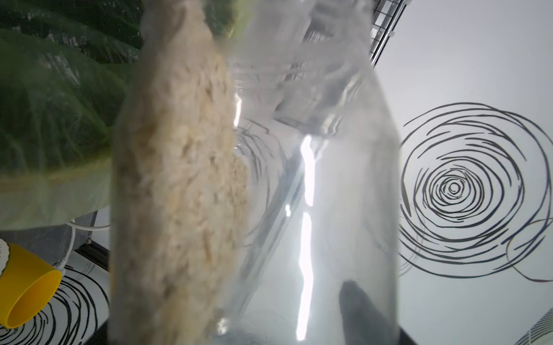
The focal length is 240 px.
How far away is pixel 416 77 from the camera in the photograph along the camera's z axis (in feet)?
1.518

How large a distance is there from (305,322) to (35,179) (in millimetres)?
108

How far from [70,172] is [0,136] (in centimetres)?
2.1

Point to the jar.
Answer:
(321, 166)

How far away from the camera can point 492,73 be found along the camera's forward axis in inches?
17.82

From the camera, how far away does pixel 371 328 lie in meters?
0.081

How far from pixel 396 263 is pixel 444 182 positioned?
7.20 inches

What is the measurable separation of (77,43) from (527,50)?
62.4 cm

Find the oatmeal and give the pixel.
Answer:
[179, 173]

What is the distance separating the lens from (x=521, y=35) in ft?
1.427

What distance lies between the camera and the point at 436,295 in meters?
0.577

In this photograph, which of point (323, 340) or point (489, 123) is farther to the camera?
point (489, 123)

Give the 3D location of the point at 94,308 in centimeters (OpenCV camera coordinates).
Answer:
(-41.6, 28.7, 52.4)

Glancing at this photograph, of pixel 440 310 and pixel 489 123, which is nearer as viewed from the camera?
pixel 489 123

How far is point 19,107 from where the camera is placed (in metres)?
0.075

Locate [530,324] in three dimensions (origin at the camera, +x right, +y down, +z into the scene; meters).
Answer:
(0.505, 0.283, 0.576)

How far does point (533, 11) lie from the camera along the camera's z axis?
426 millimetres

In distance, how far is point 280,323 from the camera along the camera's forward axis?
3.78 inches

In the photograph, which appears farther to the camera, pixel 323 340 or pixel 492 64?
pixel 492 64
